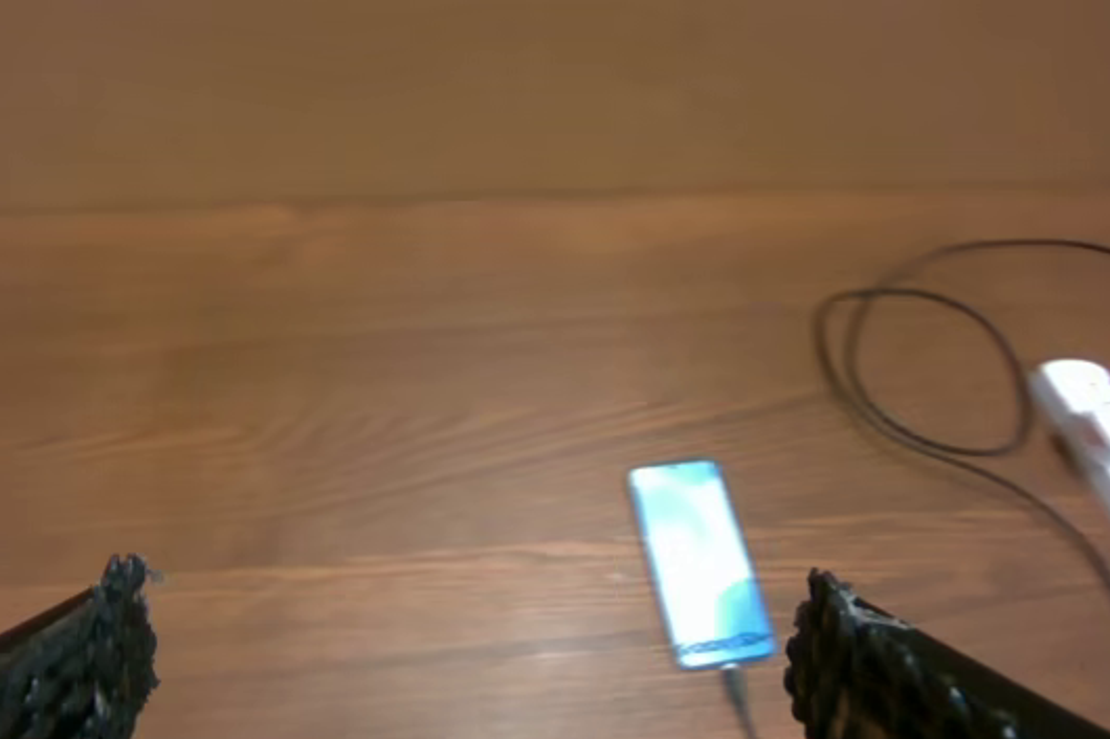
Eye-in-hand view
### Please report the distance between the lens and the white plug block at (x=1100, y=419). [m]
about 0.570 m

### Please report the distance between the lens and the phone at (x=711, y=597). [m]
about 0.519 m

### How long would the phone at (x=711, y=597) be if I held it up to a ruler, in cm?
about 15.6 cm

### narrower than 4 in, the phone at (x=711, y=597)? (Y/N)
Y

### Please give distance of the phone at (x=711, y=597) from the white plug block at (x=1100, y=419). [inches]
about 14.8 in

